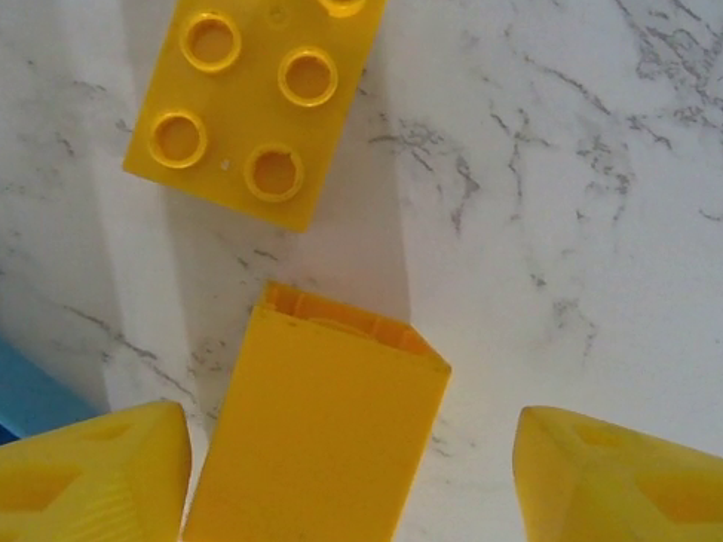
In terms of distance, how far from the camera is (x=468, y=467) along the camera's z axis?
4.94 inches

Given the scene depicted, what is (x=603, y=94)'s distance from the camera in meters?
0.120

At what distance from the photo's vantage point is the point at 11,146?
108 mm

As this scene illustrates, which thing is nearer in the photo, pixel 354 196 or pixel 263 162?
pixel 263 162

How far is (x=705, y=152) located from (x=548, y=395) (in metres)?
0.062

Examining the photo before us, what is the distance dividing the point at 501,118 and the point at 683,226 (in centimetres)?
4.6

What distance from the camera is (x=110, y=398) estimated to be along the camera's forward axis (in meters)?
0.115

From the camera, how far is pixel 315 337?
0.086 meters

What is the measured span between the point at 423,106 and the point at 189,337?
0.066 metres

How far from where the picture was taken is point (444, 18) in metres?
0.114

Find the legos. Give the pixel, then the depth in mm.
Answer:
(263, 63), 90 mm

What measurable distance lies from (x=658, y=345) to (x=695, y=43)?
0.064 metres

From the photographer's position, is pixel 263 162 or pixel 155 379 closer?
pixel 263 162

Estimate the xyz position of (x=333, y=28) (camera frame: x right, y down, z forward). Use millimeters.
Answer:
(-5, -39, 92)

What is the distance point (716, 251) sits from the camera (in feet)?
0.414

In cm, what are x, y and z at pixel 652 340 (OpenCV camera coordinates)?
(6.3, 1.5, 12.7)

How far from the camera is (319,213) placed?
116mm
